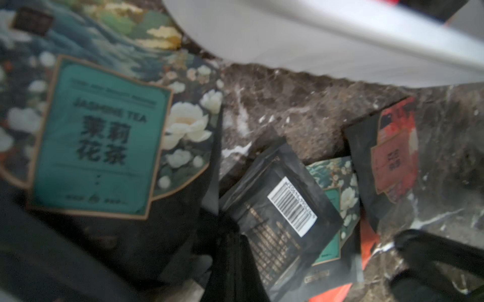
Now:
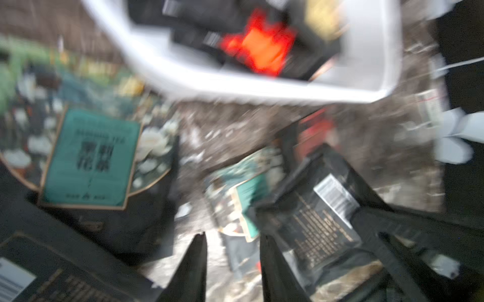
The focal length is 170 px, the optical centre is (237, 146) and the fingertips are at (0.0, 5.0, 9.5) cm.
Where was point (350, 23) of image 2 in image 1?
out of view
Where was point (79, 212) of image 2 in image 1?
[83, 220]
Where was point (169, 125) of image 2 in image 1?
[209, 99]
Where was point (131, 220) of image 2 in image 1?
[156, 235]
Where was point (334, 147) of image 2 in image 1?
[414, 154]
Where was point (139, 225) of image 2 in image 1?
[166, 241]
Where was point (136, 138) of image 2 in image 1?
[162, 115]
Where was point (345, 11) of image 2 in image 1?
out of view
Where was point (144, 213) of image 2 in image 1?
[173, 225]
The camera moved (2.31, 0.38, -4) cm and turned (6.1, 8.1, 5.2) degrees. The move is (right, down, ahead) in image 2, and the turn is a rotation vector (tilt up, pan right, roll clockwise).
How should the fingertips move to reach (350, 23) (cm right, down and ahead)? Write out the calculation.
Same point in image 1: out of view, so can't triangulate
Estimated depth ≈ 18.4 cm
Right of the camera ≈ 12.2 cm
Down from the camera ≈ -12.5 cm
From the fingertips = (right, down, depth) - fingertips = (12.2, -12.5, 18.4) - (0.0, 5.0, 9.5) = (12.2, -17.5, 8.9) cm
Between the fingers? no
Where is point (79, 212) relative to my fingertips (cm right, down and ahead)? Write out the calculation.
Same point in image 1: (83, 220)
Lens distortion: small
Without the rotation = (83, 220) rotated by (-6.1, -8.1, -5.2) degrees = (30, 276)
Shift in y = 276 - 212 = 64 px
Pixels from centre = 276 - 146 = 130 px
Depth = (focal length * move down - pixels from centre * move ahead) / shift = (170 * 0.38 - 130 * (-4)) / 64 = (64.6 - (-520)) / 64 = 584.6 / 64 = 9.1 cm
Right of the camera ≈ -8.6 cm
Down from the camera ≈ 3.3 cm
From the fingertips = (right, down, depth) - fingertips = (-8.6, 3.3, 9.1) - (0.0, 5.0, 9.5) = (-8.6, -1.7, -0.4) cm
Between the fingers? no
